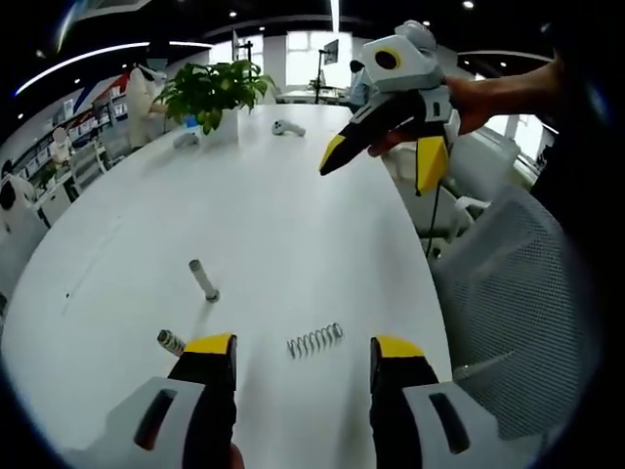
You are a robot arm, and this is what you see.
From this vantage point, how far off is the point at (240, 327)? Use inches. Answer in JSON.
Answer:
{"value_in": 7.4}
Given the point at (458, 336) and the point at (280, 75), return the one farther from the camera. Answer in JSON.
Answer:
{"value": "point at (280, 75)"}
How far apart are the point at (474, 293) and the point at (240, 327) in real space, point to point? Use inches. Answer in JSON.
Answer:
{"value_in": 10.7}
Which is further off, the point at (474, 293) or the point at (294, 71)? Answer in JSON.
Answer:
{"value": "point at (294, 71)"}
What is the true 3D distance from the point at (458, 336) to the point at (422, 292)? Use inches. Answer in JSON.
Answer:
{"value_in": 3.0}
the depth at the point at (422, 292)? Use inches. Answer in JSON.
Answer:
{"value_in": 8.6}
